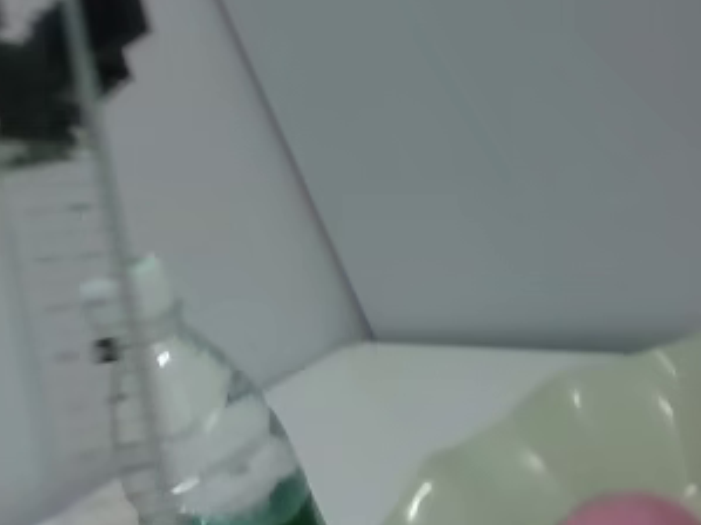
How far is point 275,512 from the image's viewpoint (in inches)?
18.56

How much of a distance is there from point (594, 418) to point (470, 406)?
0.218m

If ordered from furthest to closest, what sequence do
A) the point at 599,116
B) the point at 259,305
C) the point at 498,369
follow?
1. the point at 259,305
2. the point at 498,369
3. the point at 599,116

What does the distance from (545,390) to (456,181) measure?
275 mm

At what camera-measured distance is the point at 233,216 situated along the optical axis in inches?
37.37

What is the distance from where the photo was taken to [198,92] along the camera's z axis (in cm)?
93.4

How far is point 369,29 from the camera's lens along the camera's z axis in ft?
2.688

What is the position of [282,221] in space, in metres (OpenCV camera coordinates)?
(-0.046, -0.028, 0.964)

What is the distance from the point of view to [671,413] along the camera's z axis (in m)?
0.546

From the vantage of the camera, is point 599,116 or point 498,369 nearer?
point 599,116

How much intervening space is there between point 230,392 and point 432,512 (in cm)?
9.7

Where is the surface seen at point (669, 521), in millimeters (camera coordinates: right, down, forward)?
(95, 78, 435)

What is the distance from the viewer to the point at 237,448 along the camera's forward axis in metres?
0.470

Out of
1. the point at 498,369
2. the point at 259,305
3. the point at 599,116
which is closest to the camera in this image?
the point at 599,116

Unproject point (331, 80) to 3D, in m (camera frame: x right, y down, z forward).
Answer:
(-0.012, -0.111, 0.873)

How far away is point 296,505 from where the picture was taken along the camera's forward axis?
478 mm

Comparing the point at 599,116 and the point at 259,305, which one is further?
the point at 259,305

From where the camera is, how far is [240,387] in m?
0.479

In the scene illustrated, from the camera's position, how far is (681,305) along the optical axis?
71.8 centimetres

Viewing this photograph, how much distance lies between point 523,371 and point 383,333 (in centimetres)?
19.7

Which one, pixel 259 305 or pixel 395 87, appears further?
pixel 259 305

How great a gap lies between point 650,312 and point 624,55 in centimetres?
14.1

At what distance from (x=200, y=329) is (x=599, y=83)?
1.168ft
